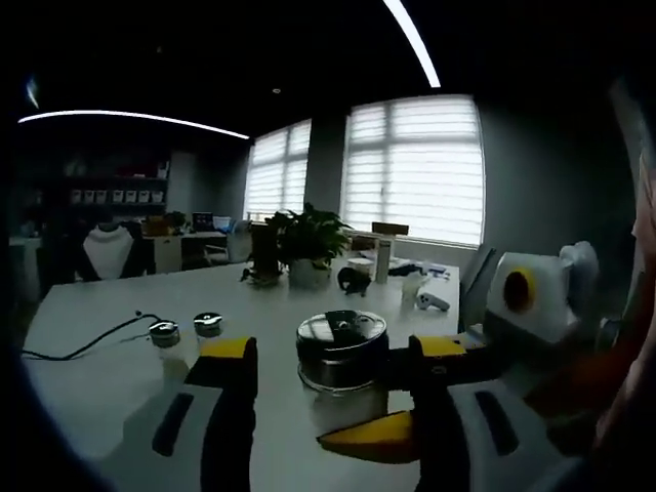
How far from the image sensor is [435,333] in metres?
0.541

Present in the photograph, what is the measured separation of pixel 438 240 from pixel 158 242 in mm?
3239

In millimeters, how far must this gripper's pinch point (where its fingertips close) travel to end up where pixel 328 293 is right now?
768

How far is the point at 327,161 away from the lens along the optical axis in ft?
9.198

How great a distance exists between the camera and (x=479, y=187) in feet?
5.847

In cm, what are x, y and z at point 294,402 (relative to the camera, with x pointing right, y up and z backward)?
(-6.7, -26.4, -28.5)

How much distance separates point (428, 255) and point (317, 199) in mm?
1650

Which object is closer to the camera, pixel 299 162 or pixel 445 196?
pixel 445 196

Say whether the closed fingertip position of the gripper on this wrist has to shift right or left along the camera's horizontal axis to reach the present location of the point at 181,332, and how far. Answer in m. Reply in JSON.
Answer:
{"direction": "left", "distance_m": 0.386}

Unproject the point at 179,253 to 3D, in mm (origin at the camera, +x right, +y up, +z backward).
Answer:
(-1974, -124, -2237)

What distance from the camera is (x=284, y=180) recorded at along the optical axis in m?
3.387

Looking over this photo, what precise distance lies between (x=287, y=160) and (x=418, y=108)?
2.207 metres

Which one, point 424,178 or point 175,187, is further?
point 175,187

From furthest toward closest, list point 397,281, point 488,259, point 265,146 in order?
point 265,146, point 397,281, point 488,259

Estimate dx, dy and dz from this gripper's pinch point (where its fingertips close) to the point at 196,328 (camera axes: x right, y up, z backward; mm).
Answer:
(-227, -90, -160)

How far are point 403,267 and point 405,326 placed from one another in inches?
27.56

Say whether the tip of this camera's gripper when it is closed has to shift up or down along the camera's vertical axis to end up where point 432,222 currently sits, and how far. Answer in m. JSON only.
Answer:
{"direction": "up", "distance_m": 0.275}

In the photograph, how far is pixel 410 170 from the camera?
7.304ft

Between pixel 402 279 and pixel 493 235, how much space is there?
4.181ft

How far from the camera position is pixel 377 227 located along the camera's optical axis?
5.830 ft

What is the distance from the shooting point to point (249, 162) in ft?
12.944

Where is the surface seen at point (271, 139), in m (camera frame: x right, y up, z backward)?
(-1.196, 1.955, -3.601)

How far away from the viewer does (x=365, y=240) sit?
2.025m

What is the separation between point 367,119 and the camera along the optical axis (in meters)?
2.481

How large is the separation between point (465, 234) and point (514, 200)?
64.0 cm

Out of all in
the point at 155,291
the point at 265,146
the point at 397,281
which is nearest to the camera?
the point at 155,291

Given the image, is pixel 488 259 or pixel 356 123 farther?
pixel 356 123
